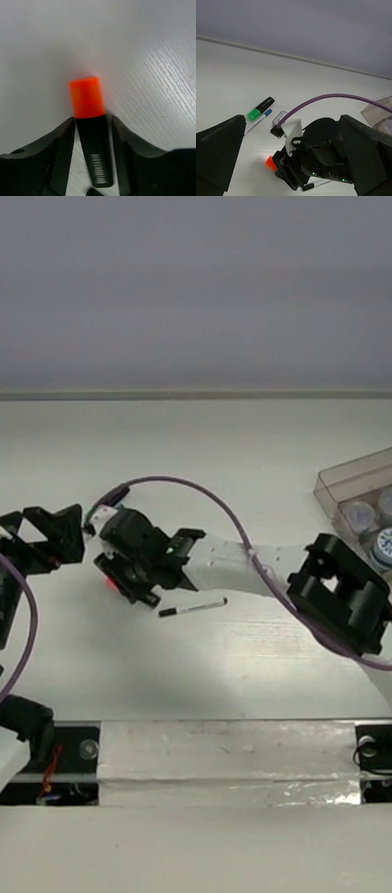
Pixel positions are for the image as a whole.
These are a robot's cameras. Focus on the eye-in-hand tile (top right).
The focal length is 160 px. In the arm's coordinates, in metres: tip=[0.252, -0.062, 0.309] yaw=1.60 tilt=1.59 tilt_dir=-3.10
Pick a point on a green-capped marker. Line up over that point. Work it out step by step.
Green-capped marker: at (260, 108)
Going straight down, the gripper lands at: (252, 186)
Gap right in the image ≈ -0.015 m, ignoring height (the point only appears right of the landing spot because of the viewpoint)
Gap up in the image ≈ 0.208 m
Image right, in the arm's axes = (cos(yaw), sin(yaw)) = (cos(1.60), sin(1.60)) = (-0.029, 1.000)
Image up, in the arm's axes = (-sin(yaw), cos(yaw)) = (-1.000, -0.029)
Move = gap right * image right + gap up * image up = -0.015 * (-0.029, 1.000) + 0.208 * (-1.000, -0.029) = (-0.208, -0.021) m
Goal = tip + move = (0.252, -0.062) + (-0.208, -0.021) = (0.044, -0.083) m
Distance to move = sqrt((-0.208)^2 + (-0.021)^2) = 0.209 m
Lined up to begin with (within 0.02 m)? 0.209 >= 0.02, so no
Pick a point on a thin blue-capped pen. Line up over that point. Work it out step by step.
Thin blue-capped pen: at (257, 120)
Going straight down, the gripper lands at: (252, 186)
Gap right in the image ≈ -0.017 m, ignoring height (the point only appears right of the landing spot because of the viewpoint)
Gap up in the image ≈ 0.168 m
Image right, in the arm's axes = (cos(yaw), sin(yaw)) = (cos(1.60), sin(1.60)) = (-0.029, 1.000)
Image up, in the arm's axes = (-sin(yaw), cos(yaw)) = (-1.000, -0.029)
Move = gap right * image right + gap up * image up = -0.017 * (-0.029, 1.000) + 0.168 * (-1.000, -0.029) = (-0.168, -0.022) m
Goal = tip + move = (0.252, -0.062) + (-0.168, -0.022) = (0.084, -0.084) m
Distance to move = sqrt((-0.168)^2 + (-0.022)^2) = 0.169 m
Lined up to begin with (within 0.02 m)? 0.169 >= 0.02, so no
